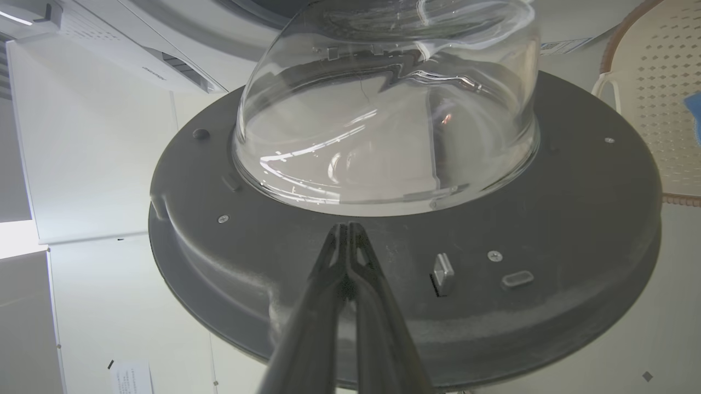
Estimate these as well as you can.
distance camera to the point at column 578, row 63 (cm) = 53.9
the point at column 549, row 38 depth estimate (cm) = 43.3
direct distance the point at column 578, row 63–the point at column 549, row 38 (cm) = 17.4
